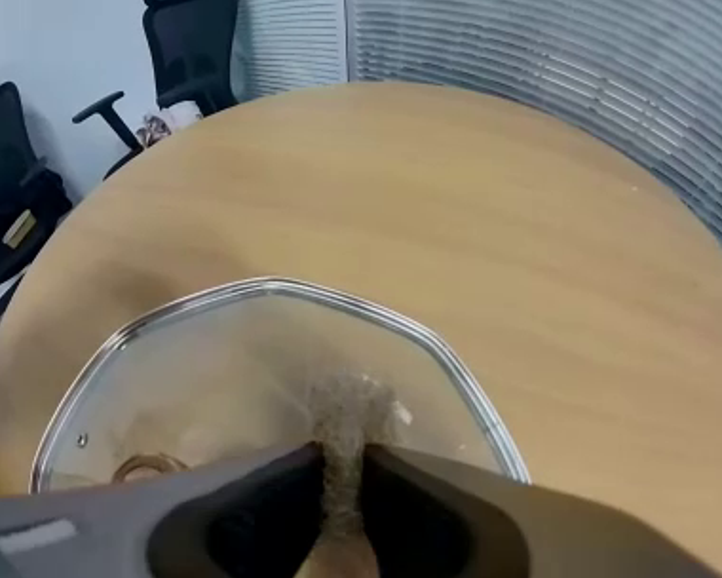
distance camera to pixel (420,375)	0.169 m
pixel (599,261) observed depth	0.231 m
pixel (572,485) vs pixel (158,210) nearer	Pixel (572,485)
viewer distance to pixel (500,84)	0.535 m
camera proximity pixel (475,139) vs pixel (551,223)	Pixel (551,223)
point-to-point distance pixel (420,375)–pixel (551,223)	0.217 m
